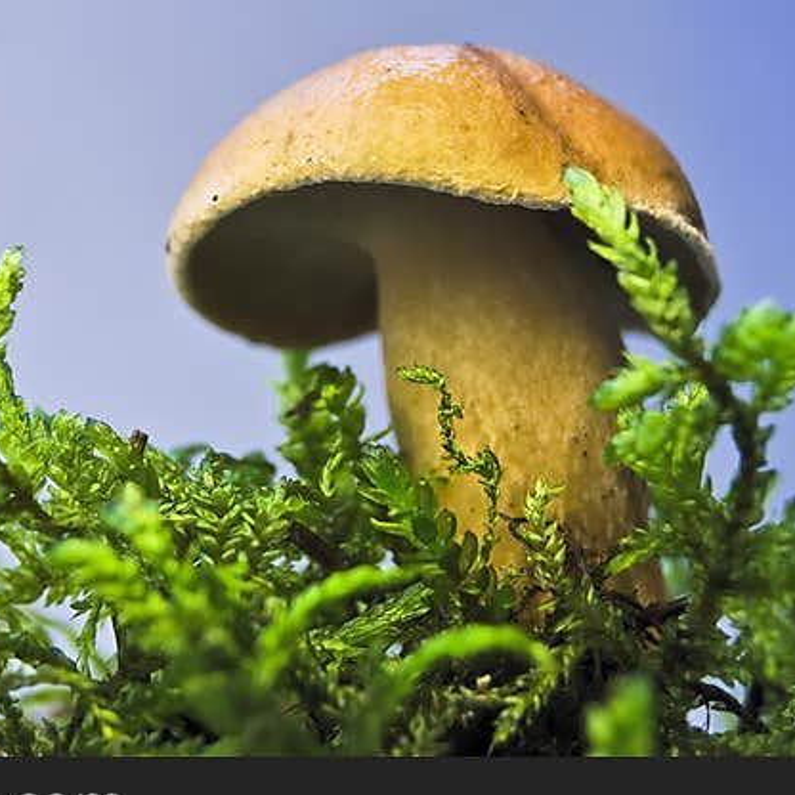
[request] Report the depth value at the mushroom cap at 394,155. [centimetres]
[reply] 7.7 centimetres
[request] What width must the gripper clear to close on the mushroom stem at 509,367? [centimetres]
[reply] 1.5 centimetres
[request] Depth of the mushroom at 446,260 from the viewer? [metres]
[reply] 0.089 metres
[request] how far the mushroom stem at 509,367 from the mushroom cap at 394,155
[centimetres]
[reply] 1.7 centimetres
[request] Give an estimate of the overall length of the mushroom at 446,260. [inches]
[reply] 1.5 inches
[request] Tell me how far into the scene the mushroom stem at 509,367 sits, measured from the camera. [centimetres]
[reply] 8.7 centimetres
